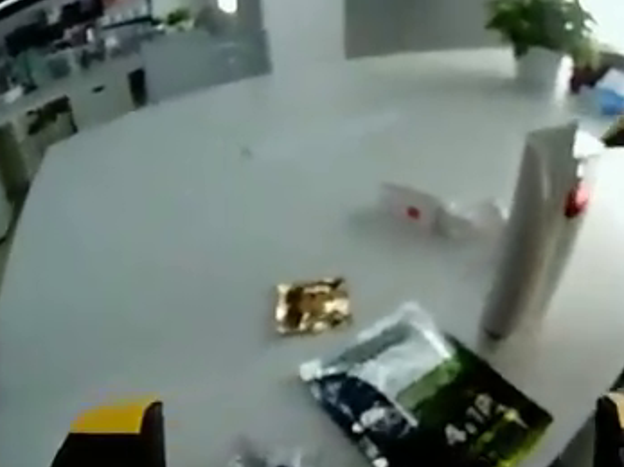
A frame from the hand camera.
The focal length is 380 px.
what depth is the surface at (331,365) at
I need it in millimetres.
From the viewpoint of this photo, the surface at (331,365) is 280 millimetres away.
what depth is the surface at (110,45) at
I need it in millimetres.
From the viewpoint of this photo, the surface at (110,45) is 3972 millimetres away.
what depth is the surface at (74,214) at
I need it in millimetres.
From the viewpoint of this photo, the surface at (74,214) is 530 millimetres away.
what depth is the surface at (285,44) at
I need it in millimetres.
From the viewpoint of this photo, the surface at (285,44) is 2641 millimetres away.
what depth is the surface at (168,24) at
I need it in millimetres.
From the viewpoint of this photo, the surface at (168,24) is 4239 millimetres away.
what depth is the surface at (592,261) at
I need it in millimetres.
From the viewpoint of this photo, the surface at (592,261) is 330 millimetres away.
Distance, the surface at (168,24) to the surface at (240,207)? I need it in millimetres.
Taking depth into account, the surface at (168,24) and the surface at (240,207) are 4992 millimetres apart.
